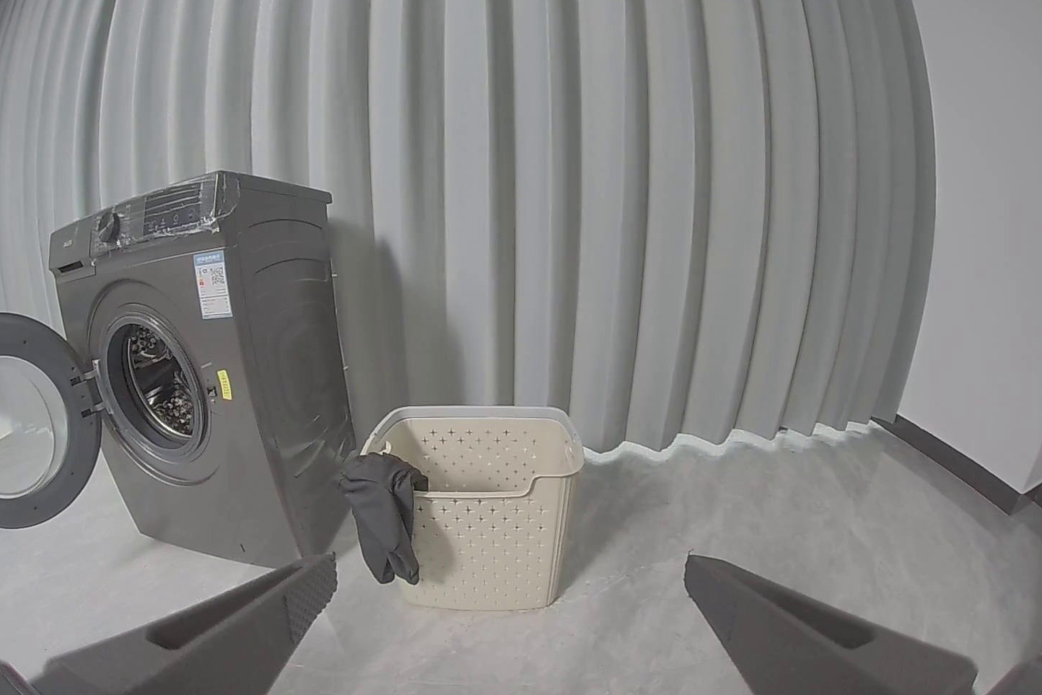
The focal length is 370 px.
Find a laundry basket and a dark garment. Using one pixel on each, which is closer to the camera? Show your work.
Laundry basket: pixel (498, 465), depth ≈ 83.6 cm
Dark garment: pixel (379, 485), depth ≈ 53.7 cm
Depths: 53.7 < 83.6
Closer to the camera: dark garment
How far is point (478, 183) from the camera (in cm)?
96.3
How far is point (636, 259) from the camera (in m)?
1.04
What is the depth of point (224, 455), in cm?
62.8
